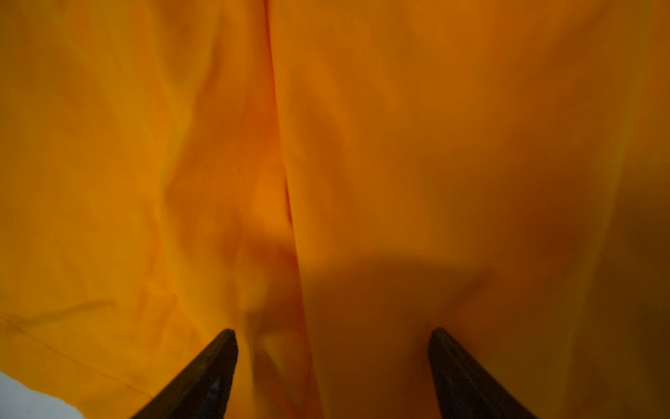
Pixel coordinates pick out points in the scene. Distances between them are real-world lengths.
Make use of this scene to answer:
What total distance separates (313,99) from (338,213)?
0.043 metres

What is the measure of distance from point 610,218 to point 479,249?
0.151 feet

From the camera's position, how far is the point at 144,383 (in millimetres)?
111

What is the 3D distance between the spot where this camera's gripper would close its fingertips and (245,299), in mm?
39

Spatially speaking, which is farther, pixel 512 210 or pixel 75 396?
pixel 75 396

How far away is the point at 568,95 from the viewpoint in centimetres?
8.7

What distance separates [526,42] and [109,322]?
0.680 ft

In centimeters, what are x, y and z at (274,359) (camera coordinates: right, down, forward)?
(-2.5, 6.1, 10.0)

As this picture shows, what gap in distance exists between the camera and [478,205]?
0.092 metres

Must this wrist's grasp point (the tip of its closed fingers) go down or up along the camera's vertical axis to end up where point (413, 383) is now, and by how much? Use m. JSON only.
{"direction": "down", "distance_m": 0.018}

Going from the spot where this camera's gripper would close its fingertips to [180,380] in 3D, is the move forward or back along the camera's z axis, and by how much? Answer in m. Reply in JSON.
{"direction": "back", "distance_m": 0.027}

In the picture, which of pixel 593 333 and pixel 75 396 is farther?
pixel 75 396

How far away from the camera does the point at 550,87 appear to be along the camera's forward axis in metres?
0.088

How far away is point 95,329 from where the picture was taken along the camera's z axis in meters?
0.111

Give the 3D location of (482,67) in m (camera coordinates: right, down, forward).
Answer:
(0.056, -0.049, 0.089)

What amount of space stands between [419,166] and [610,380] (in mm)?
100

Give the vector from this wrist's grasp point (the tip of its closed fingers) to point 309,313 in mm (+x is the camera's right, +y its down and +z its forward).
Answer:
(-9, -10, 1)

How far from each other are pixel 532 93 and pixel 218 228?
5.20 inches

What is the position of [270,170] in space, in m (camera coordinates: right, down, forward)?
(-0.027, -0.013, 0.098)

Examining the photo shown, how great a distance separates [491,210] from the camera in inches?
3.61

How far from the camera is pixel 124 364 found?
112mm

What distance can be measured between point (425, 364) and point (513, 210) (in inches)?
2.66

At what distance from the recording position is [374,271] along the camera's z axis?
93 mm

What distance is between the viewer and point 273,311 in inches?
3.91
